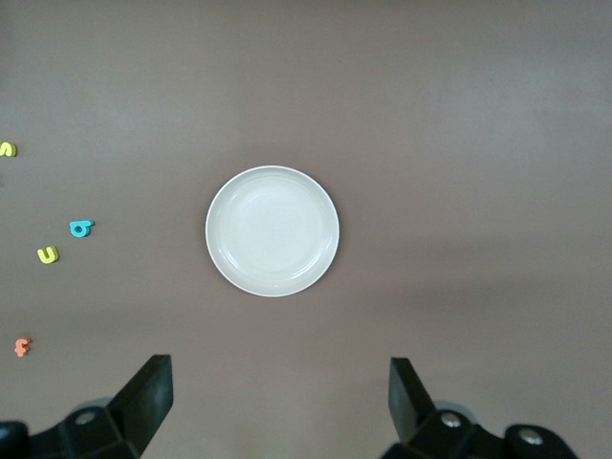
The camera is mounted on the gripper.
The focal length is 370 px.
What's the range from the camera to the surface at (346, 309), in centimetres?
59.9 centimetres

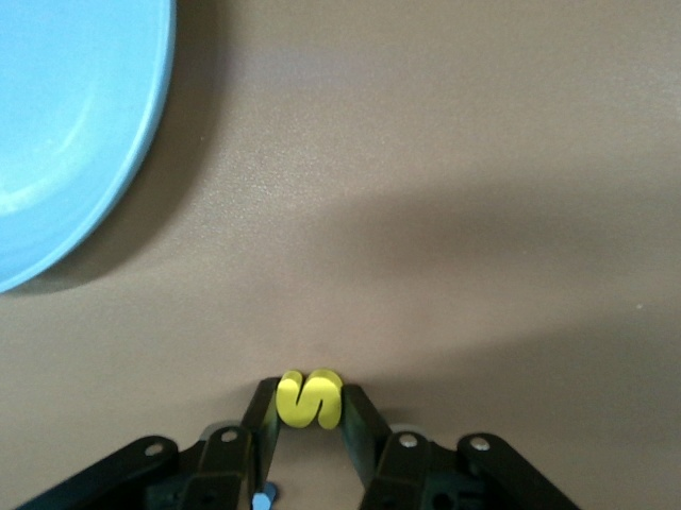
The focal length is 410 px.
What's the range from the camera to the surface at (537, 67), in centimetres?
13.3 centimetres

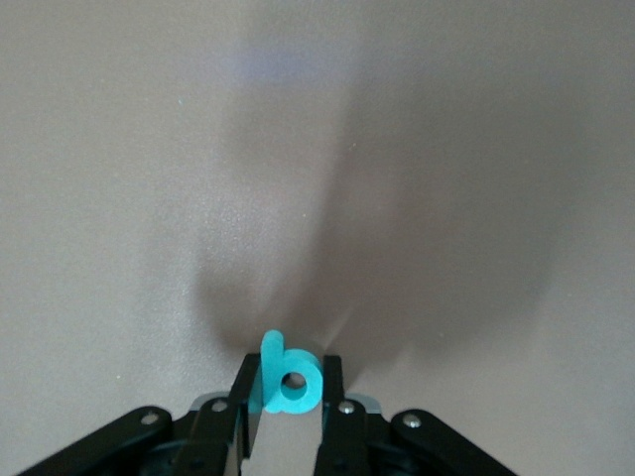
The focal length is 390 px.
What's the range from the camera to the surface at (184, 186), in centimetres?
14.9 centimetres

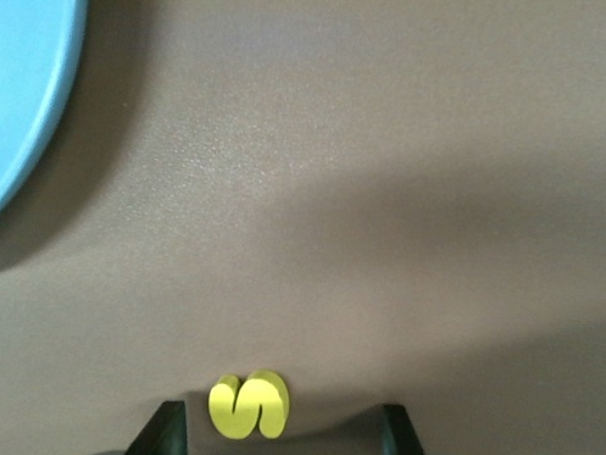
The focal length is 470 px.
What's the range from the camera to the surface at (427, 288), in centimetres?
14.2 centimetres

